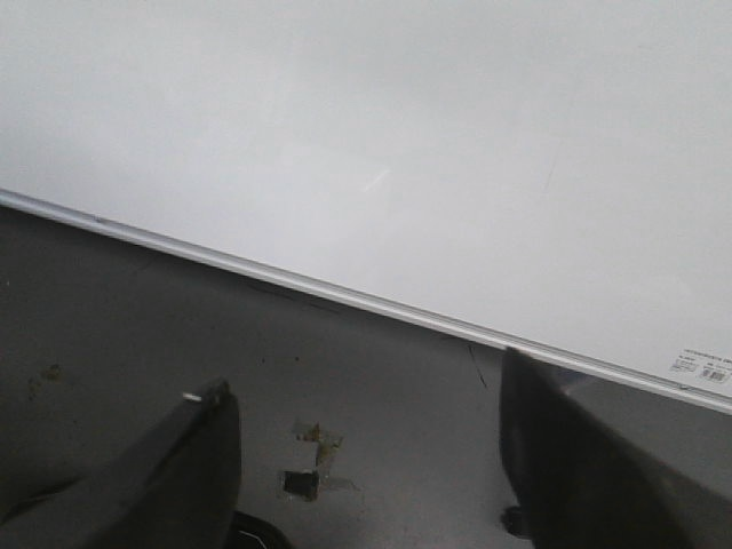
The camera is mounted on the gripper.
**In a straight line, how far is the small printed sticker @ column 713, row 368 from the fingertips? In centimetres, please.**
It measures 44.3 cm.

